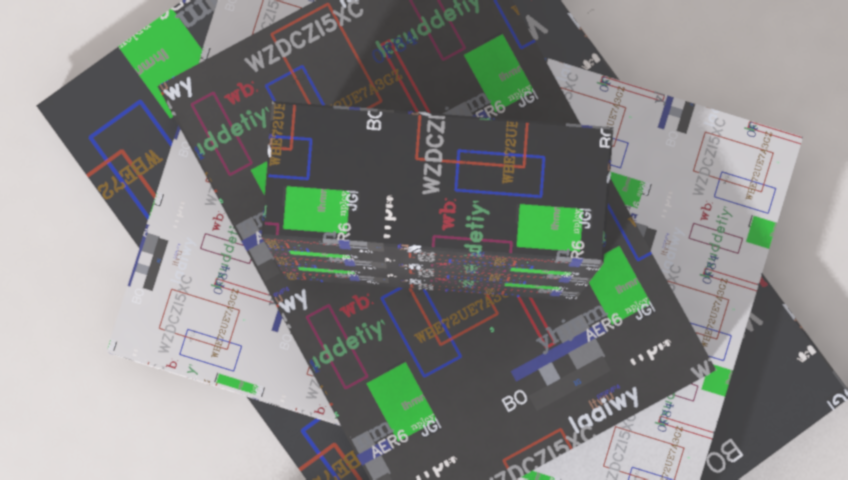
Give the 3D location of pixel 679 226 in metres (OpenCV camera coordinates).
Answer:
(0.086, -0.005, 1.066)

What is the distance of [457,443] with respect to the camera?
3.389ft

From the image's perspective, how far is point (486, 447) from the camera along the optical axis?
103.3cm

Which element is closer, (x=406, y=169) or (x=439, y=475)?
(x=406, y=169)

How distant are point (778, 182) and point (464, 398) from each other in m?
0.133

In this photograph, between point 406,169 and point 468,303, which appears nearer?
point 406,169

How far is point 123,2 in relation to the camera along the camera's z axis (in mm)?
1111

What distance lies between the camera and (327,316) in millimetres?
1036

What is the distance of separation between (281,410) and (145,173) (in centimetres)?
9.5

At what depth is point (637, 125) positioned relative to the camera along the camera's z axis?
3.507 feet

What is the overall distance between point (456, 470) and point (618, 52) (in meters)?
0.171

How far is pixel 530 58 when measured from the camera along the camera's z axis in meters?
1.043

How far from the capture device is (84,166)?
1.091 metres

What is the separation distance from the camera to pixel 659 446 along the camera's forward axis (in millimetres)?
1060

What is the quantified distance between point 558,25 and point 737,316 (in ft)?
0.396

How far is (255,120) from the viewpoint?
104.2 cm

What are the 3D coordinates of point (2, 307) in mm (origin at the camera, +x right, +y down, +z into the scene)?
(-147, 24, 1102)

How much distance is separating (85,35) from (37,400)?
0.129 metres

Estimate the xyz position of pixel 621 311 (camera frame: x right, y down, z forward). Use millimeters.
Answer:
(65, 24, 1037)

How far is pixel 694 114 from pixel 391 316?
12.7 centimetres

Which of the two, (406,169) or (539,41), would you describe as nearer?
(406,169)
